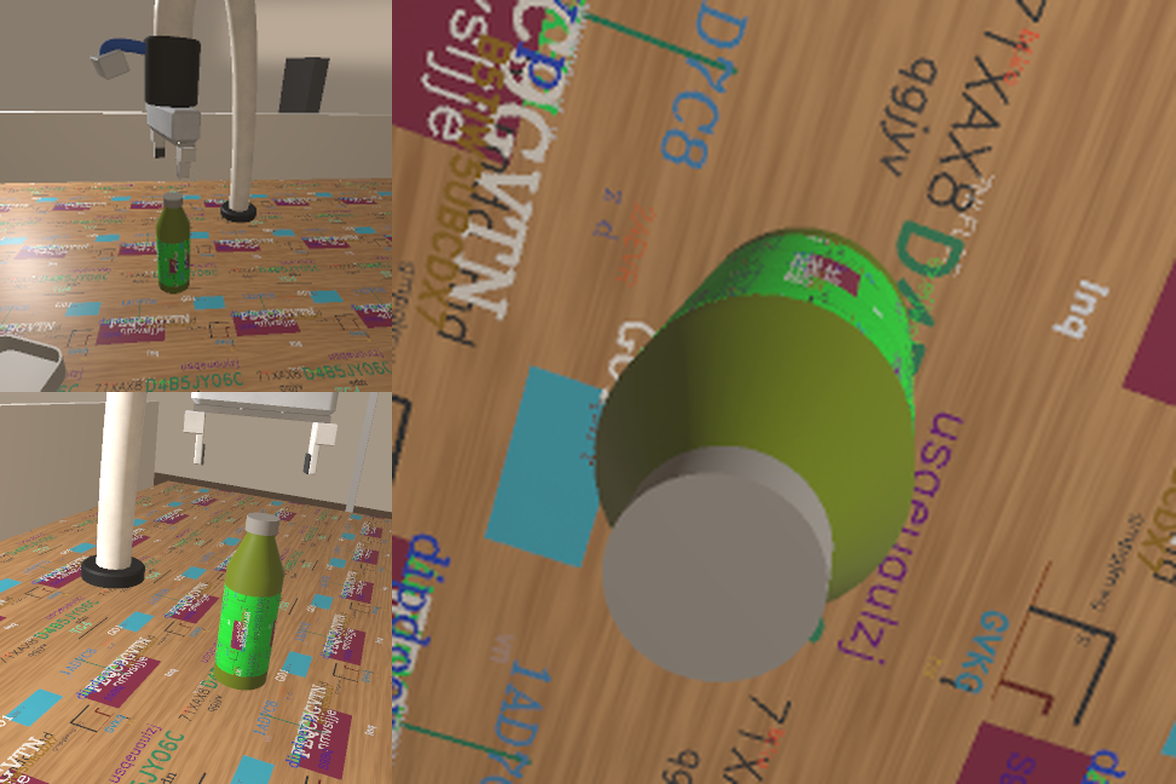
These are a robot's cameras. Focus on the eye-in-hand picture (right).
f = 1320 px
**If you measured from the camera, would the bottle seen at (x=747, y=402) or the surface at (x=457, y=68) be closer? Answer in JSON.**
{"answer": "bottle seen at (x=747, y=402)"}

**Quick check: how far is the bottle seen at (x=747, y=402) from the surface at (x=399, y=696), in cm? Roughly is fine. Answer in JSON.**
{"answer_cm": 21}

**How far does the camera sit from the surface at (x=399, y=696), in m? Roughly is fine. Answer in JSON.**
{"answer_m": 0.37}

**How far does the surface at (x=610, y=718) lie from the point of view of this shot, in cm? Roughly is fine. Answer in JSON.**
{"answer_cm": 37}

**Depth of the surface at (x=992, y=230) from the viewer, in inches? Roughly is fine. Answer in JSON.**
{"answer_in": 13}

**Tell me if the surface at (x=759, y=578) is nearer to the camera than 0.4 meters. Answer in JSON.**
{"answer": true}

